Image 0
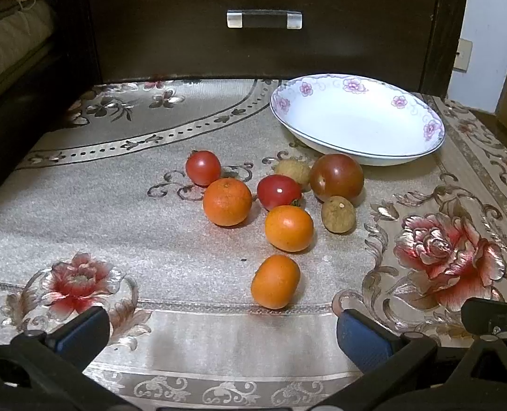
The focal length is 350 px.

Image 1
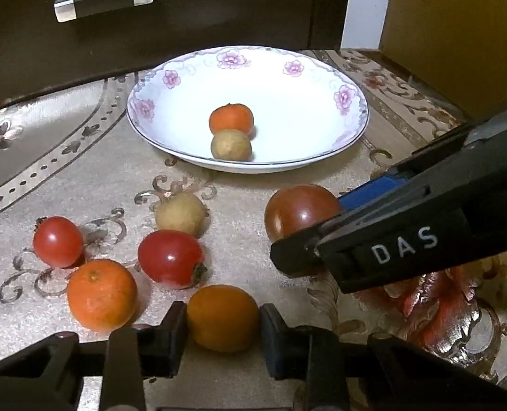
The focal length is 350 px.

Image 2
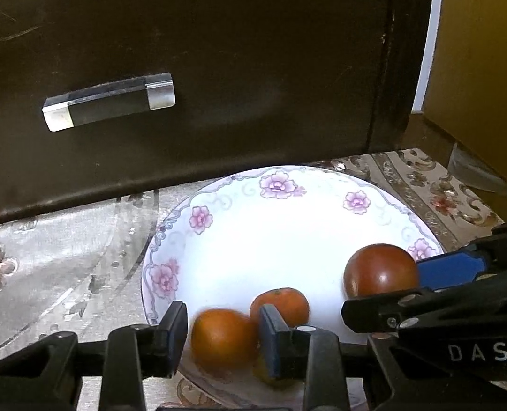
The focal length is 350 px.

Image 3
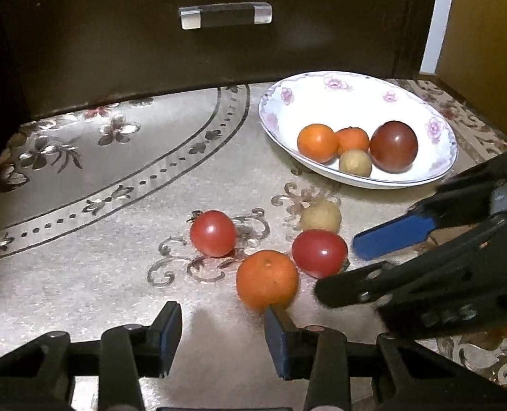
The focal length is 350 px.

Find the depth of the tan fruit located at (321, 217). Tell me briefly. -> About 22.1 cm.
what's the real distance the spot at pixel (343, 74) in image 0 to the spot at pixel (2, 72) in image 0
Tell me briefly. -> Estimated: 39.8 cm.
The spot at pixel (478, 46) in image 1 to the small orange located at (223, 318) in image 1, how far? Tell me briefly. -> 78.9 cm
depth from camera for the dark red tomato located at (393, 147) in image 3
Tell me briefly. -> Somewhere near 25.7 cm.
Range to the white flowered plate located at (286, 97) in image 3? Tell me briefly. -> 32.8 cm or so.
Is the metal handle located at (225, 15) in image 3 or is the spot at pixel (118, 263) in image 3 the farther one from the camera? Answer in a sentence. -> The metal handle located at (225, 15) in image 3 is further.
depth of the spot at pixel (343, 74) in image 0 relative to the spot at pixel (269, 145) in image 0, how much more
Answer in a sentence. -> The gap is 5.8 cm.
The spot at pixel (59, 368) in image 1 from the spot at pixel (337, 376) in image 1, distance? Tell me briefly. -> About 6.5 cm apart.
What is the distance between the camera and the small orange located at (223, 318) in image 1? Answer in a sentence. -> Its depth is about 13.2 cm.
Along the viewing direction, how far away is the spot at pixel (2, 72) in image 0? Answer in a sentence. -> Its depth is about 29.4 cm.
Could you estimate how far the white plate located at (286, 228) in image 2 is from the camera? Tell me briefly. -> 24.3 cm from the camera.
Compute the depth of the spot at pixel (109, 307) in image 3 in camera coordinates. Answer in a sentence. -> I'd say 18.6 cm.
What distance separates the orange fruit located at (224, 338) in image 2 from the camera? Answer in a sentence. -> It's about 14.4 cm away.
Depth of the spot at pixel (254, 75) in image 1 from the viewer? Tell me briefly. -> About 31.0 cm from the camera.
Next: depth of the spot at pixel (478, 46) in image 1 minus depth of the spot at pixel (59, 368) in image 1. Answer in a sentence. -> The gap is 52.0 cm.
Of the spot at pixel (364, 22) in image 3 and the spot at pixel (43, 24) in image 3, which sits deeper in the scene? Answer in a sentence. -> I'd go with the spot at pixel (364, 22) in image 3.
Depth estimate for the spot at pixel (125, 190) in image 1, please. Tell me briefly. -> Roughly 22.0 cm from the viewpoint.
